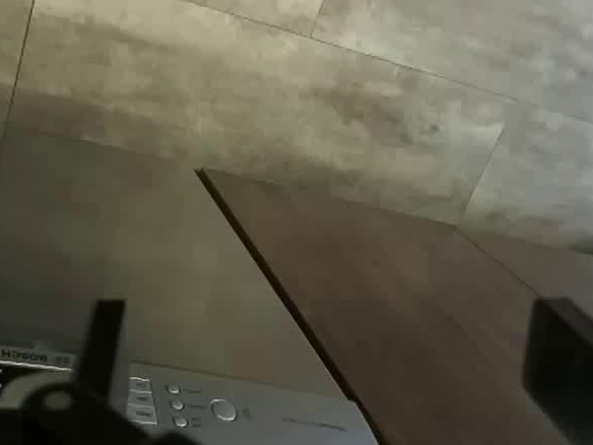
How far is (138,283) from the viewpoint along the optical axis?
704 mm

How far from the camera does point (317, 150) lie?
4.302ft

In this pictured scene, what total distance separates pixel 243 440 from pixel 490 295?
59.6 centimetres

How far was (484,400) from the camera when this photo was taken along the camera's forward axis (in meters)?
0.731

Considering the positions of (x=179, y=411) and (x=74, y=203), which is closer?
(x=179, y=411)

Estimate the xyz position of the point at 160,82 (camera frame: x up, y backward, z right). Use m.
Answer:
(0.220, -1.159, -0.214)

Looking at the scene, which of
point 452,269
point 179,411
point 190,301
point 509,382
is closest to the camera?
point 179,411

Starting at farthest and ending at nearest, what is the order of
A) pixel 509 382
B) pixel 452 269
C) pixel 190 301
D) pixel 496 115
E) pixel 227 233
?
pixel 496 115
pixel 452 269
pixel 227 233
pixel 509 382
pixel 190 301

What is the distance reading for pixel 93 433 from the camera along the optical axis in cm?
10.4

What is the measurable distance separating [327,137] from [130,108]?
349mm

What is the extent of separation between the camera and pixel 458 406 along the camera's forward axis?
70.1 cm

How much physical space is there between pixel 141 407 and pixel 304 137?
2.708 feet

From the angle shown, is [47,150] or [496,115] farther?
[496,115]

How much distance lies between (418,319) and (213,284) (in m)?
0.248

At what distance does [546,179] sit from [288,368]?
0.999m

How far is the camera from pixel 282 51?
3.982 feet

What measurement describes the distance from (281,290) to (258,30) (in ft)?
1.743

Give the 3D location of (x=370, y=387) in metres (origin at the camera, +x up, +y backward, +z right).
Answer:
(-0.146, -0.675, 0.063)

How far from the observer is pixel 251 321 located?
0.718 metres

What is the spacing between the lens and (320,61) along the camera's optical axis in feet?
4.088

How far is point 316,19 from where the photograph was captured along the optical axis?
1214 millimetres

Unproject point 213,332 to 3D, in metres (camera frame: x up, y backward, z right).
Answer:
(-0.100, -0.669, -0.076)

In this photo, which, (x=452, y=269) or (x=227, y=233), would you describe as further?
(x=452, y=269)
